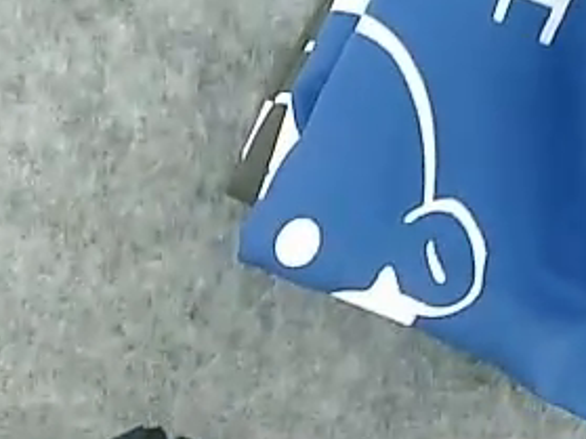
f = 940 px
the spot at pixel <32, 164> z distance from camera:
24 centimeters
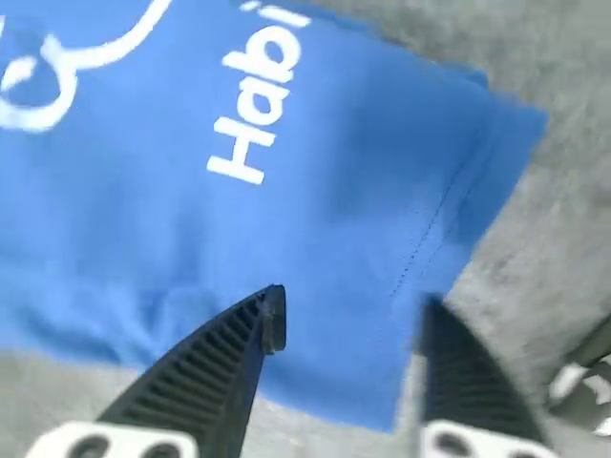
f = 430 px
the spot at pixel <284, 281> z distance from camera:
18 centimeters
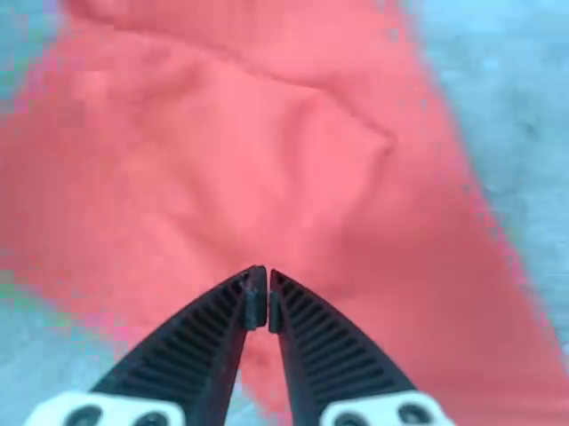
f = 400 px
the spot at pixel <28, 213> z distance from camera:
18 centimeters
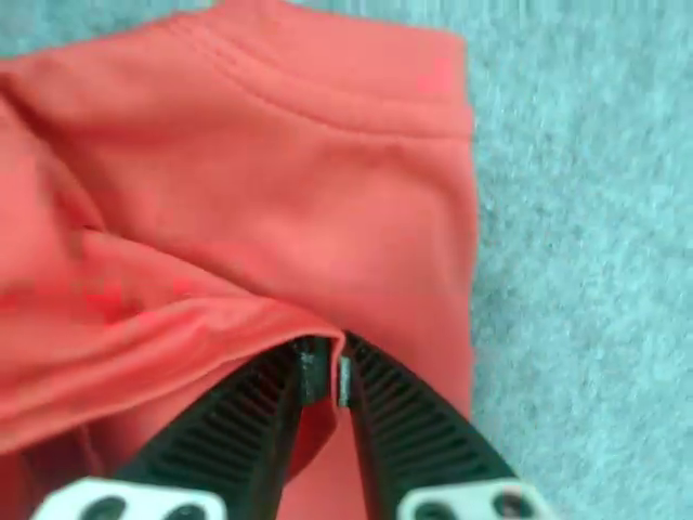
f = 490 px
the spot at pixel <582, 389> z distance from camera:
19 centimeters
